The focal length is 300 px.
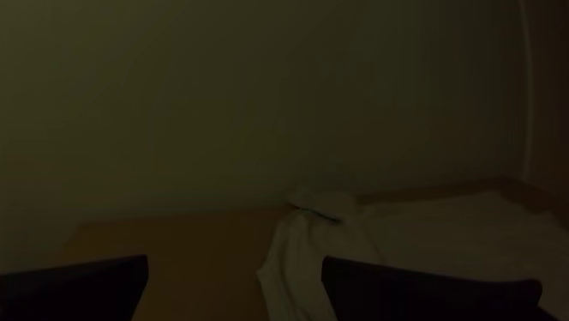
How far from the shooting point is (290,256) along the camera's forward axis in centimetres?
37.8

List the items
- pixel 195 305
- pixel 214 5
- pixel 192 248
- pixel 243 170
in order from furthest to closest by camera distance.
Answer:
pixel 243 170 → pixel 214 5 → pixel 192 248 → pixel 195 305

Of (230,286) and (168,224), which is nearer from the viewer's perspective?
(230,286)

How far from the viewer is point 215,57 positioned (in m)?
0.524

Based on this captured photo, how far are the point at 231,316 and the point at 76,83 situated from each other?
1.608 ft

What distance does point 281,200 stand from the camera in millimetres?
635

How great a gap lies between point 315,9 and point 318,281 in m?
0.512

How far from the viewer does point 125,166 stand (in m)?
0.518

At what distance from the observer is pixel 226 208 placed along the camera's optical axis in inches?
23.70

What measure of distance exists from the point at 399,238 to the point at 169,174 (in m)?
0.436

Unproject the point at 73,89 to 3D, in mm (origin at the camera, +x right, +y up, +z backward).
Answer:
(-389, 146, -446)

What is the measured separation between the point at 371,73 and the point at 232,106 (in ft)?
1.063

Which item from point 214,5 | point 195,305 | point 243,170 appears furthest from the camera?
point 243,170

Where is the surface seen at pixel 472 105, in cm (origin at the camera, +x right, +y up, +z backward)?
(59.2, 18.2, -77.8)

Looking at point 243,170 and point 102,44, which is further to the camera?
point 243,170

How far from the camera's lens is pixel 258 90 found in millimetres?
568

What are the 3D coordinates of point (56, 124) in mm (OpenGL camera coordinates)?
(-436, 83, -449)

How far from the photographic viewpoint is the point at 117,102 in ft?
1.589

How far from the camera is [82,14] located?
41.1 centimetres

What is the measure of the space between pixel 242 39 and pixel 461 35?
653mm

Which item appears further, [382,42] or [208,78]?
[382,42]

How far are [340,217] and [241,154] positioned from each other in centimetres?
23.1

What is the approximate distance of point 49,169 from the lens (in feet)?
1.519
